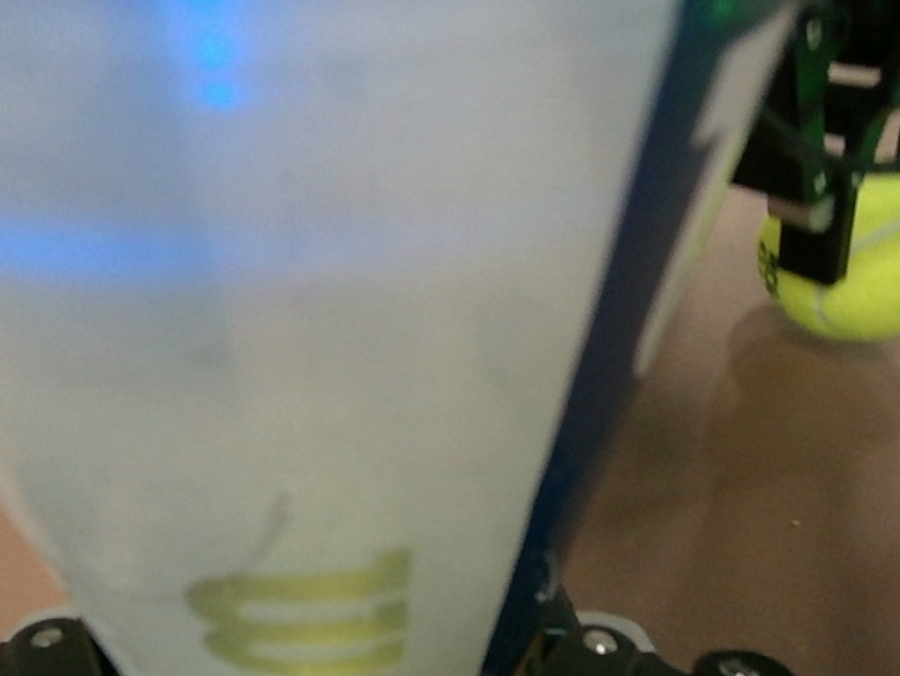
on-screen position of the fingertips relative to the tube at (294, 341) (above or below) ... below
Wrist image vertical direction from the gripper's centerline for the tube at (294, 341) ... up
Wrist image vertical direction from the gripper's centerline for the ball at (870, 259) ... up
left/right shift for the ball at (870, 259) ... 18 cm to the right
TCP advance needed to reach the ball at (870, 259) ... 8 cm
